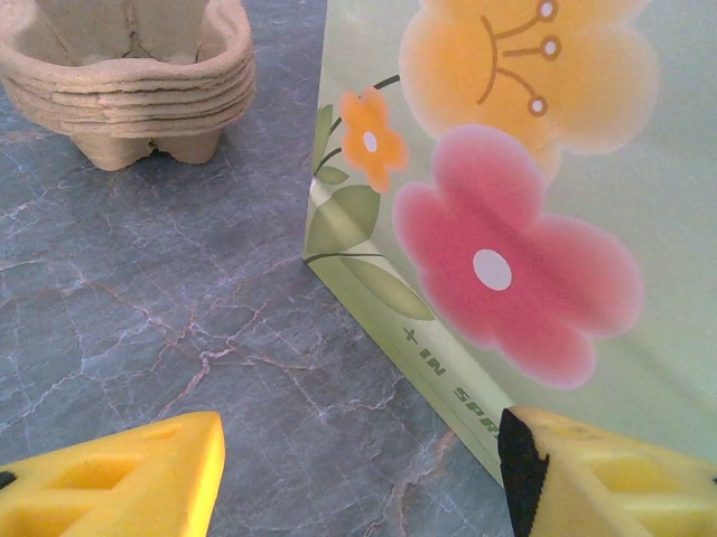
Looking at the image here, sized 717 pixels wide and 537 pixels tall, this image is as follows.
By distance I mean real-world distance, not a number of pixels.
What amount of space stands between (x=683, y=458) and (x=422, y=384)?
4.74 inches

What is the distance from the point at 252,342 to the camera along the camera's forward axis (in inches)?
7.50

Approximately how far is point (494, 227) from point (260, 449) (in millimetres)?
120

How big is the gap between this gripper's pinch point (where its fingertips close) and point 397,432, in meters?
0.094

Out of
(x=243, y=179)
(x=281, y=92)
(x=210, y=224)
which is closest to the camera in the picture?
(x=210, y=224)

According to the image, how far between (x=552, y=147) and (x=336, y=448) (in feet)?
0.442

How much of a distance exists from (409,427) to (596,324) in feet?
0.332

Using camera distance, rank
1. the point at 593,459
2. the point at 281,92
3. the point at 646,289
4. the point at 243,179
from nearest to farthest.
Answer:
the point at 593,459, the point at 646,289, the point at 243,179, the point at 281,92

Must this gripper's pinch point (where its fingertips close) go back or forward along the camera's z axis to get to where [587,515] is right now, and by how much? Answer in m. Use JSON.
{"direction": "back", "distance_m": 0.035}

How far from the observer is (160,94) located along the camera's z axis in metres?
0.177

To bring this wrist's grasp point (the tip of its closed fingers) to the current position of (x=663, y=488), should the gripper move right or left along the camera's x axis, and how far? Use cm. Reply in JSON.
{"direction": "right", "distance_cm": 4.4}

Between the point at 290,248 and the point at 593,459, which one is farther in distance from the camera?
the point at 290,248

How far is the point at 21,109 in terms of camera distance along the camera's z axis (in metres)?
0.180

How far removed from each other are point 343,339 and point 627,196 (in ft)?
0.449

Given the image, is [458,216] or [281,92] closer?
[458,216]

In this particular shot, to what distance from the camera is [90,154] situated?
21.7cm

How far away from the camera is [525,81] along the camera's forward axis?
0.291 ft

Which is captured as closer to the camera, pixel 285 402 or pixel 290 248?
pixel 285 402

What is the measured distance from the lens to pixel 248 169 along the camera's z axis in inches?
9.74

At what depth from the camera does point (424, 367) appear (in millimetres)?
177

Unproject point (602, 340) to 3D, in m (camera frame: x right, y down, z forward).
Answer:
(0.059, 0.017, 0.104)

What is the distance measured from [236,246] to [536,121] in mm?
159

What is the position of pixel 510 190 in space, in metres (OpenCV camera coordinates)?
(0.037, -0.019, 0.104)

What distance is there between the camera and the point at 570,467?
0.214 ft

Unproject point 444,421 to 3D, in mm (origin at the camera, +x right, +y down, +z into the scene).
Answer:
(38, 63, 182)

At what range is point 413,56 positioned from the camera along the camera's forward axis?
10.7 centimetres

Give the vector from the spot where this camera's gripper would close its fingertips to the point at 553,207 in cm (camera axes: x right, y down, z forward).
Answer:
(4.3, -4.8, 0.4)
